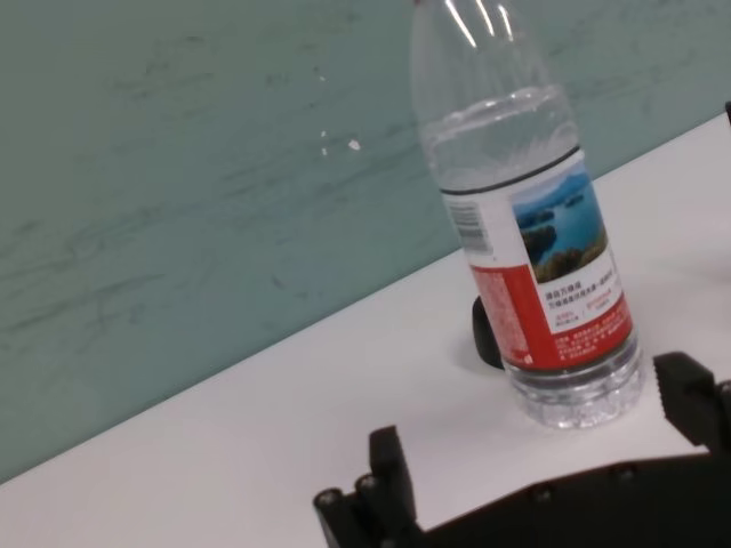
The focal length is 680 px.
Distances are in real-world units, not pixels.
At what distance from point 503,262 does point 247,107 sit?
307 millimetres

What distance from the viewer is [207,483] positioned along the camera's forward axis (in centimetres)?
40.1

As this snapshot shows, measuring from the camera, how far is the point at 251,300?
0.56 meters

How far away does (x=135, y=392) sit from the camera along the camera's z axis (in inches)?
20.99

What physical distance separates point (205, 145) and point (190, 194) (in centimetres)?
3.9

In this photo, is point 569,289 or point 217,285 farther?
point 217,285

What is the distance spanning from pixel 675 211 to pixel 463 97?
313mm

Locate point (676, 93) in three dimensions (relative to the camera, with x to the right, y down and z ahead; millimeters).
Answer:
(297, -190, 680)

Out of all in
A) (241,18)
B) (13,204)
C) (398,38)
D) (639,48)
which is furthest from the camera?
(639,48)

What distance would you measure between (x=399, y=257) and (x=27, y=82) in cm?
30.8

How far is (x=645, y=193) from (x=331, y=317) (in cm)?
28.4

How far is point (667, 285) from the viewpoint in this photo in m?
0.42

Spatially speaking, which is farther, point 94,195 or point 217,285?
point 217,285

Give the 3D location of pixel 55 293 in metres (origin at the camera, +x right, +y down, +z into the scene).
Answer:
(-0.230, 0.005, 0.500)

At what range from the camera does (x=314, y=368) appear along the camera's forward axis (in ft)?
1.62

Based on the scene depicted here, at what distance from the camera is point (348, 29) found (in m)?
0.55

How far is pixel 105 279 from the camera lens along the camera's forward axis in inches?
20.11

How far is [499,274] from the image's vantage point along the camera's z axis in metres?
0.30

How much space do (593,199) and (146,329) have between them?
1.193ft

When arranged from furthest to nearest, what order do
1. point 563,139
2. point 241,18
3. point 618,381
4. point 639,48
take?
point 639,48 > point 241,18 > point 618,381 > point 563,139

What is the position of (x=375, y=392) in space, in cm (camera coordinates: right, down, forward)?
(0.1, 6.6, 42.8)

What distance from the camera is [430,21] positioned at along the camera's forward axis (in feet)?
0.91

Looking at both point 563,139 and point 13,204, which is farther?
point 13,204
